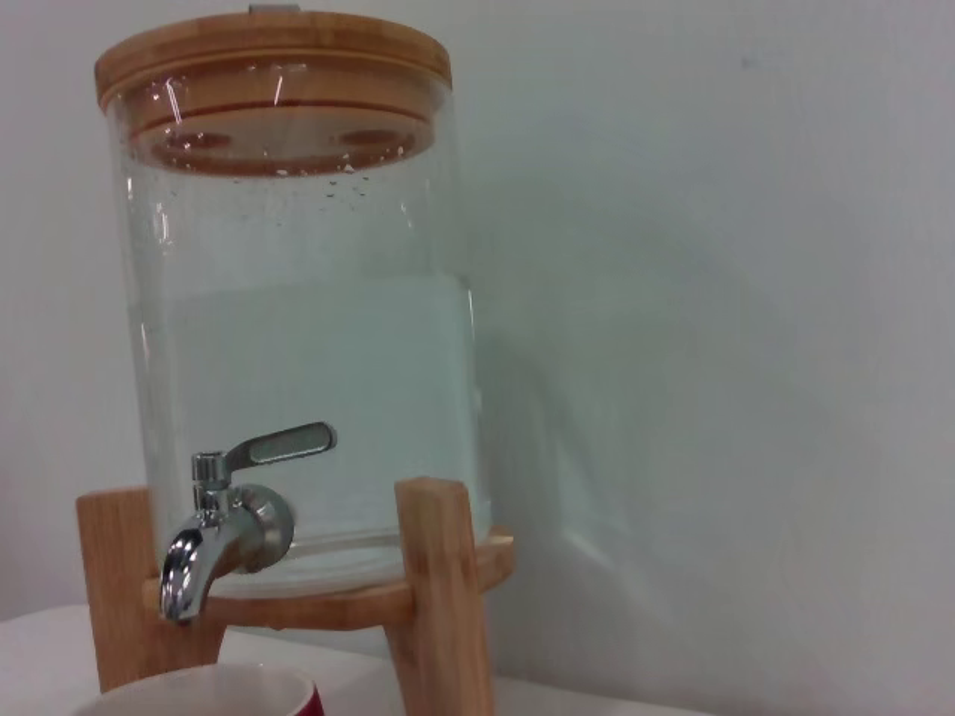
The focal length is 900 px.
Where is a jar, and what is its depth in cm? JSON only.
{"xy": [296, 252], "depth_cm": 35.4}
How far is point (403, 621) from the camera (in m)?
0.35
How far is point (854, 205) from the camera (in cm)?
39.7
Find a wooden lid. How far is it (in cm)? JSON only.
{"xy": [263, 33], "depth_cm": 33.5}
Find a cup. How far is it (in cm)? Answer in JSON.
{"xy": [220, 689], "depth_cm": 32.7}
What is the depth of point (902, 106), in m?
0.38
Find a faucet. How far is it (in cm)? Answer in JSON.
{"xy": [240, 530], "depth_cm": 33.1}
